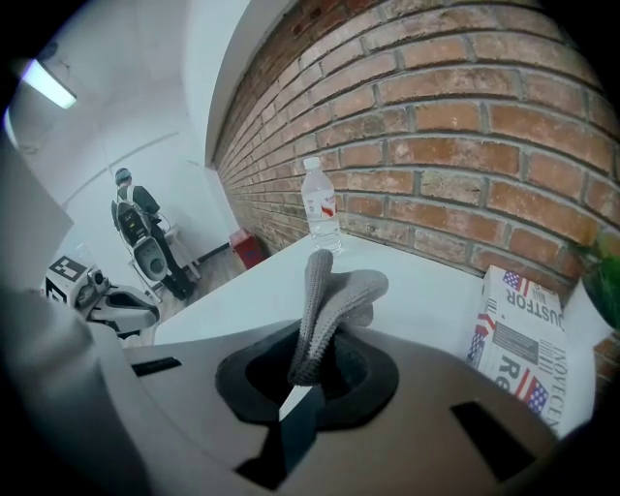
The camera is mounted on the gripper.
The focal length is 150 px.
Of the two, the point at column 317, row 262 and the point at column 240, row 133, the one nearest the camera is the point at column 317, row 262.
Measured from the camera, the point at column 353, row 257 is 34.7 cm away.
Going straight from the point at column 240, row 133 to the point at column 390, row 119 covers 86.6 cm.
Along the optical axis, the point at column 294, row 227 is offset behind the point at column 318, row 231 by 38.4 cm.
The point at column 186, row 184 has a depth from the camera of 173.1 cm.
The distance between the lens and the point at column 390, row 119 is 20.1 cm.
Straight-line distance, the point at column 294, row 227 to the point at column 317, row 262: 60.1 cm.
